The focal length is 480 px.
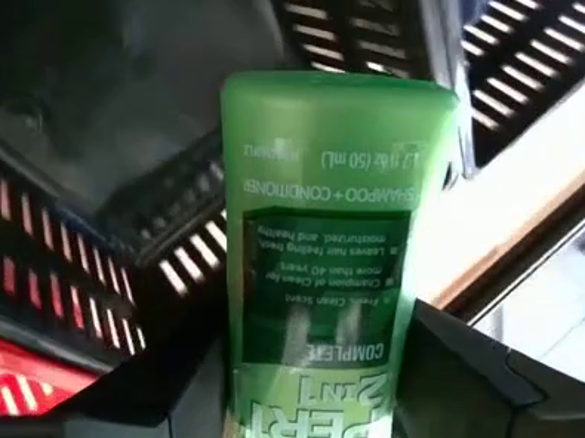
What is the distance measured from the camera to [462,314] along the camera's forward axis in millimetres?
349

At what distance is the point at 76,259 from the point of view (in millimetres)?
132

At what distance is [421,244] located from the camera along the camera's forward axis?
8.2 cm

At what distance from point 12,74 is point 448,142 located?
0.339 feet

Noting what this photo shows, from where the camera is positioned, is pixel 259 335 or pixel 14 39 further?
pixel 14 39

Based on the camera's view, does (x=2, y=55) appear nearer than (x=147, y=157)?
Yes

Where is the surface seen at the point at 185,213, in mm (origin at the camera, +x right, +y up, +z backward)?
(-38, 2, -171)

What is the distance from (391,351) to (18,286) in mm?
79

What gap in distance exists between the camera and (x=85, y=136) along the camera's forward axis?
0.444 ft

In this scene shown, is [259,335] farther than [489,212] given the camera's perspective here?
No

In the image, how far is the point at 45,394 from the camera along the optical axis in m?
0.154

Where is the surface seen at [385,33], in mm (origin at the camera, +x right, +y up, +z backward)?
(23, 45, -121)

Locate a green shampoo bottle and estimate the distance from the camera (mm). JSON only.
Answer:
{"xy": [329, 268], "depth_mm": 77}

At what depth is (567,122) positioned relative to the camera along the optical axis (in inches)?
12.09

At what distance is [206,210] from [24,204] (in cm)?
6.2

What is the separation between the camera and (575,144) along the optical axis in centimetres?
33.3

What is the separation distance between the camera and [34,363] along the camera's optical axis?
0.097 meters

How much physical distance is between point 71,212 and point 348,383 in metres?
0.103
